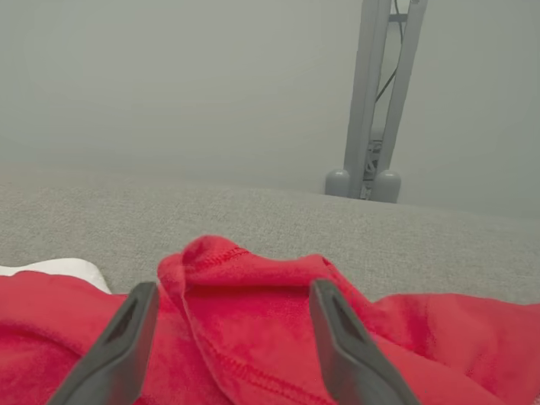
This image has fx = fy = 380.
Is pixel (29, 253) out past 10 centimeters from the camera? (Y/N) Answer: Y
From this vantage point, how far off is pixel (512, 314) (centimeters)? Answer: about 19.5 centimeters
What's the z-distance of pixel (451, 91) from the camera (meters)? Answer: about 0.525 meters
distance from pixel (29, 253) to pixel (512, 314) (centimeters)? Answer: about 30.8 centimeters
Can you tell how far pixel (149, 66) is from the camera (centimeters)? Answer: about 57.7 centimeters
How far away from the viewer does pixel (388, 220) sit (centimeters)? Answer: about 31.2 centimeters
